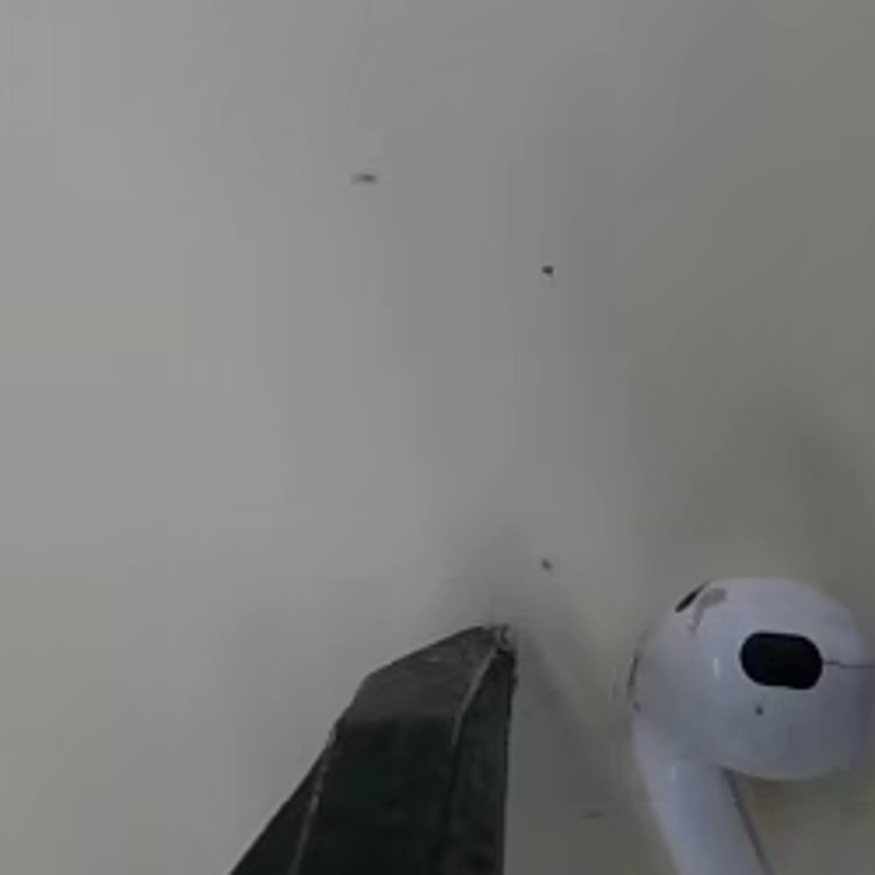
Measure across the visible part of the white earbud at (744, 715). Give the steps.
Real span ≈ 2.3 cm
Edges: (673, 858), (807, 589)
Span in the image = sqrt((807 - 673)^2 + (858 - 589)^2) = 301 px
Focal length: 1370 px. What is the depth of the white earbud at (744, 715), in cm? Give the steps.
Distance = focal length * real span / span in the image = 1370 * 2.3 / 301 = 10.5 cm
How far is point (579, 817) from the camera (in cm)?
10.7
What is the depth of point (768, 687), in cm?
10.2
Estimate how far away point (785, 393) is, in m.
0.102
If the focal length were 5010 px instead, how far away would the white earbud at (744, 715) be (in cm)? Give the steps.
Distance = focal length * real span / span in the image = 5010 * 2.3 / 301 = 38.3 cm
